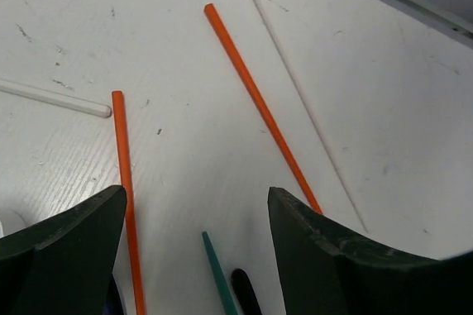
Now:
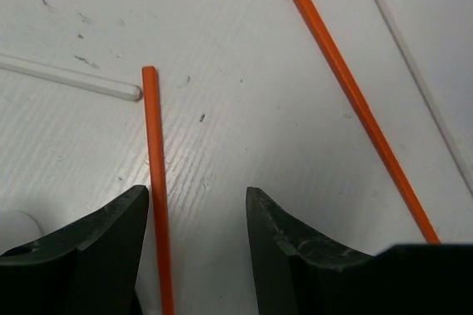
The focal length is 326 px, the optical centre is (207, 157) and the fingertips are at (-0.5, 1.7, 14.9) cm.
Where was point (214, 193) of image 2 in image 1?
[170, 189]
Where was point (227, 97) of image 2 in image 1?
[178, 116]
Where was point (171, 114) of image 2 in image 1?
[135, 128]
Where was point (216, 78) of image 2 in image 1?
[169, 101]
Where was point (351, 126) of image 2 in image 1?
[265, 139]
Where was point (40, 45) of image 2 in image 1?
[21, 69]
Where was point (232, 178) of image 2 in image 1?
[183, 178]
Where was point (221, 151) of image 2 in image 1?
[174, 157]
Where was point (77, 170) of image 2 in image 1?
[56, 173]
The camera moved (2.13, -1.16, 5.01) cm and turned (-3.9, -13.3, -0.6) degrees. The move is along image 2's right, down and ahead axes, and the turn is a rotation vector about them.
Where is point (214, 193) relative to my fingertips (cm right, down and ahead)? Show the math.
In image 1: (170, 189)
Lens distortion: small
Corrected for the turn = (170, 189) rotated by (3.9, 13.3, 0.6) degrees = (246, 167)
Parallax in x = 246 - 214 = 32 px
Pixels from centre = 246 - 207 = 39 px
Depth = (focal length × move right - pixels from centre × move ahead) / parallax = (326 × 2.13 - 39 × 5.01) / 32 = (694.38 - 195.39) / 32 = 498.99 / 32 = 15.6 cm
Right of the camera = (x - centre x) × depth / focal length = (214 - 207) × 15.6 / 326 = 0.3 cm
Down from the camera = (y - centre y) × depth / focal length = (193 - 157) × 15.6 / 326 = 1.7 cm
Offset = (right, down, depth) - fingertips = (0.3, 1.7, 15.6) - (-0.5, 1.7, 14.9) = (0.8, 0.0, 0.7) cm
Between the fingers? yes
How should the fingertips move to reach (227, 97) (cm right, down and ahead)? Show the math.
In image 1: (178, 116)
Lens distortion: small
Corrected for the turn = (178, 116) rotated by (3.9, 13.3, 0.6) degrees = (255, 93)
Parallax in x = 255 - 227 = 28 px
Pixels from centre = 255 - 207 = 48 px
Depth = (focal length × move right - pixels from centre × move ahead) / parallax = (326 × 2.13 - 48 × 5.01) / 28 = (694.38 - 240.48) / 28 = 453.9 / 28 = 16.2 cm
Right of the camera = (x - centre x) × depth / focal length = (227 - 207) × 16.2 / 326 = 1.0 cm
Down from the camera = (y - centre y) × depth / focal length = (97 - 157) × 16.2 / 326 = -3.0 cm
Offset = (right, down, depth) - fingertips = (1.0, -3.0, 16.2) - (-0.5, 1.7, 14.9) = (1.5, -4.7, 1.3) cm
Between the fingers? no
